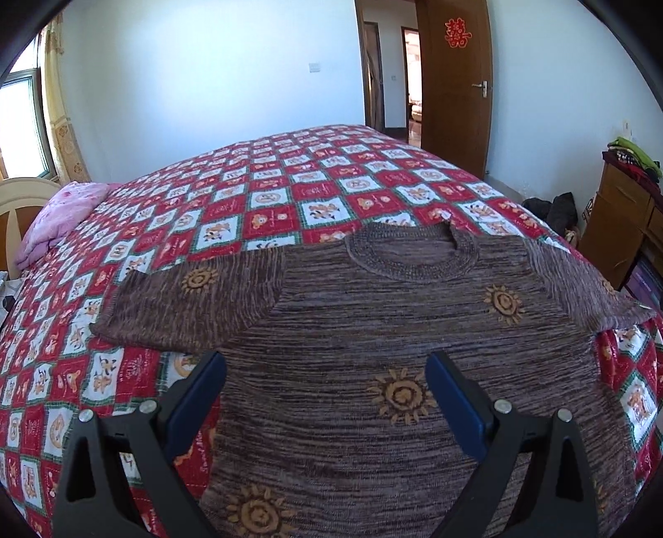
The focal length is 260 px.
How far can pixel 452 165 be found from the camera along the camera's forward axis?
0.615 metres

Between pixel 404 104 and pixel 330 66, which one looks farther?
pixel 404 104

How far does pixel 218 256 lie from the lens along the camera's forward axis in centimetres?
35.5

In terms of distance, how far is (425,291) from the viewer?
270 mm

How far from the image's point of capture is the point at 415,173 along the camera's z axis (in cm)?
55.0

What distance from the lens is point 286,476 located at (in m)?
0.147

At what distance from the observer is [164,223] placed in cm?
51.5

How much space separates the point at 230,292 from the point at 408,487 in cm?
28.1

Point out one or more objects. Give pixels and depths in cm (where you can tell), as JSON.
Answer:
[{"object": "red checked quilt", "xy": [290, 195], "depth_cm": 49.8}, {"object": "curtained window", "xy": [25, 124]}]

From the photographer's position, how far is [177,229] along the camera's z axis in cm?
45.6

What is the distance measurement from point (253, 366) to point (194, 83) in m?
2.325

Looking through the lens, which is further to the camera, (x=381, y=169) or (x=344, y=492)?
(x=381, y=169)

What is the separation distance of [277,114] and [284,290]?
6.977 feet

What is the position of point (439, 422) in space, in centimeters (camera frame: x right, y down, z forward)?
(9.3, 11.4, 16.7)

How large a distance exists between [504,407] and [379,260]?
0.267 meters

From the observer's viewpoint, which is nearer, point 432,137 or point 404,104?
point 432,137

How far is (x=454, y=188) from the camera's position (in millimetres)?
475

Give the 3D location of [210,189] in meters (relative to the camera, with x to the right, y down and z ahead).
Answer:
(-0.310, -0.253, 0.613)
